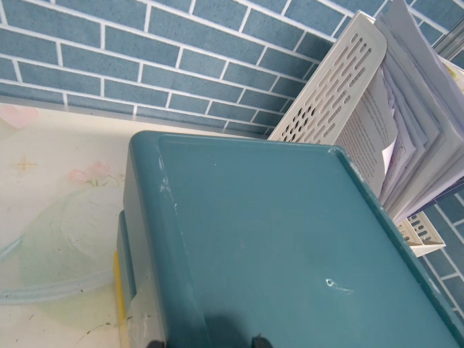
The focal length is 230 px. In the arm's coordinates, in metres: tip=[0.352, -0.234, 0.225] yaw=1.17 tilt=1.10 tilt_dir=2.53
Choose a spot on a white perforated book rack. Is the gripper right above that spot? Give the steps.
White perforated book rack: pixel (313, 121)
Going straight down, the gripper lands at: (208, 340)
Error right in the image ≈ 0.218 m
Error up in the image ≈ 0.319 m
Image right, in the arm's axes = (cos(yaw), sin(yaw)) = (cos(1.17), sin(1.17)) = (0.390, 0.921)
Image up, in the arm's axes = (-sin(yaw), cos(yaw)) = (-0.921, 0.390)
Move = error right × image right + error up × image up = 0.218 × (0.390, 0.921) + 0.319 × (-0.921, 0.390) = (-0.209, 0.325) m
New position = tip + move = (0.352, -0.234) + (-0.209, 0.325) = (0.143, 0.091) m
Length of the move = √((-0.209)² + 0.325²) = 0.386 m
Lined up (within 0.02 m)? 0.386 ≥ 0.02, so no
